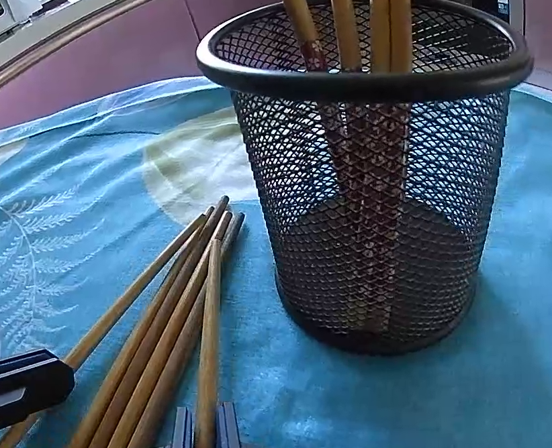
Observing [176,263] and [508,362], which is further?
[176,263]

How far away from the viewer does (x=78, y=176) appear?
0.266m

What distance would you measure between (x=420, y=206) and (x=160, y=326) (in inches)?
4.30

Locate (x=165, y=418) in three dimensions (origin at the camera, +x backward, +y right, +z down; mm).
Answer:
(-127, -37, 67)

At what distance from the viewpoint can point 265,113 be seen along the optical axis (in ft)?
0.315

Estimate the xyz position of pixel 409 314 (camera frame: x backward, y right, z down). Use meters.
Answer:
(-0.125, 0.043, 0.027)

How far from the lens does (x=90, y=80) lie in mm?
775

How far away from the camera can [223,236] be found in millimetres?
188

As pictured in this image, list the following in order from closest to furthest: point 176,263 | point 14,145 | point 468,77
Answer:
point 468,77 < point 176,263 < point 14,145

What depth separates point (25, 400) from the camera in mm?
113

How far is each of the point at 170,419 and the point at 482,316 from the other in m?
0.121

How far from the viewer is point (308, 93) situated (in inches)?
3.01

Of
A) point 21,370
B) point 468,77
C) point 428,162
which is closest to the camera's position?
point 468,77

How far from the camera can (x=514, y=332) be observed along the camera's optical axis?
0.132 metres

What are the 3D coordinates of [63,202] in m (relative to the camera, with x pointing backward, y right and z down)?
(-0.246, -0.137, -0.019)

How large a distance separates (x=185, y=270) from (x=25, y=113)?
2.225ft

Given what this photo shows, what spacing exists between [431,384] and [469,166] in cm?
7.2

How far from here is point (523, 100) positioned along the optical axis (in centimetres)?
23.8

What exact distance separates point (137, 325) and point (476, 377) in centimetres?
13.0

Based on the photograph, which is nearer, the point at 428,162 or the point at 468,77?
the point at 468,77

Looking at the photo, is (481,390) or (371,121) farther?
(481,390)

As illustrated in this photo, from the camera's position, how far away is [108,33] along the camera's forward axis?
79.2 centimetres

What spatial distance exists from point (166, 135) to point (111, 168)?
0.148 feet
